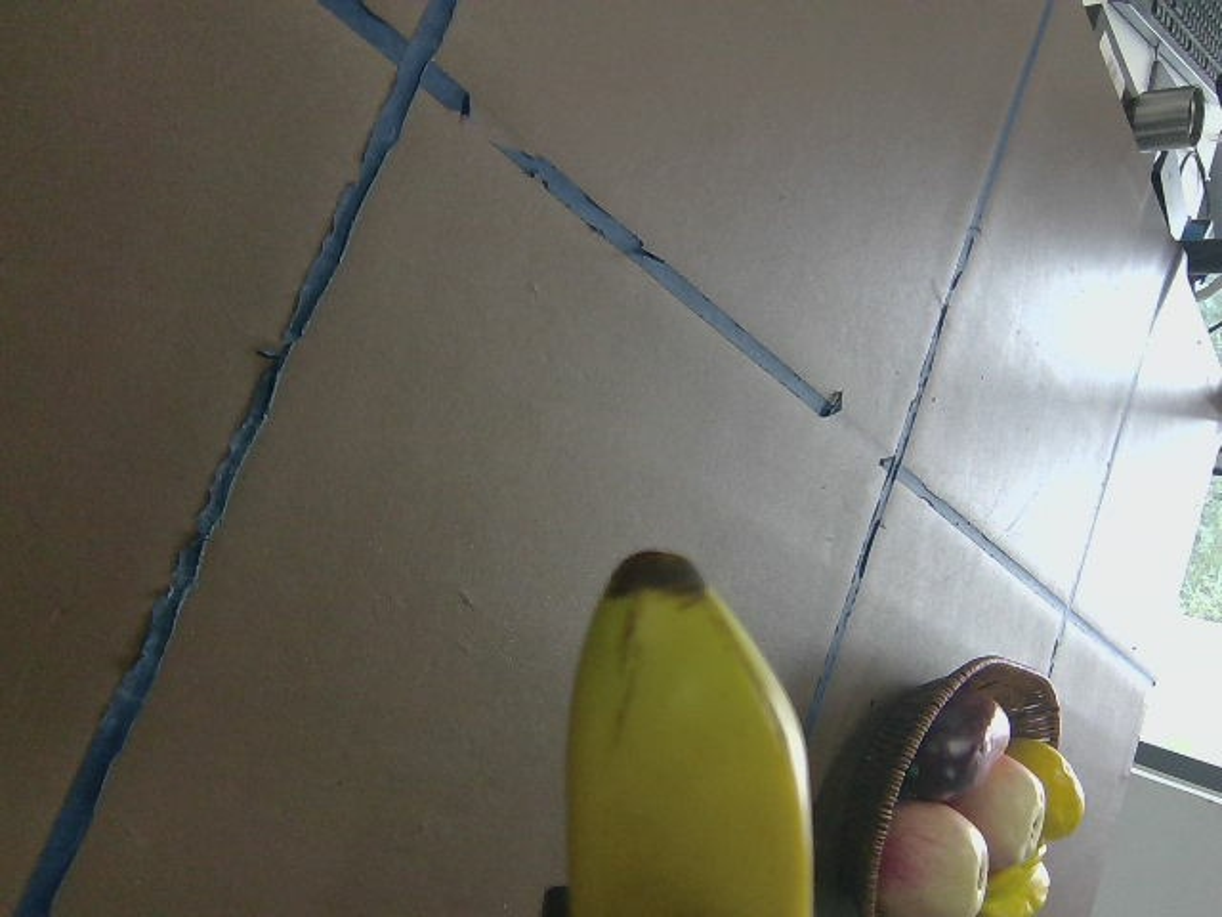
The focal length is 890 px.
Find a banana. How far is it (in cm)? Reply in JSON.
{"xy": [690, 793], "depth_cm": 13.6}
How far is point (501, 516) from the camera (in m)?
0.348
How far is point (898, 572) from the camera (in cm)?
54.8
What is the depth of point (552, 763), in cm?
37.9
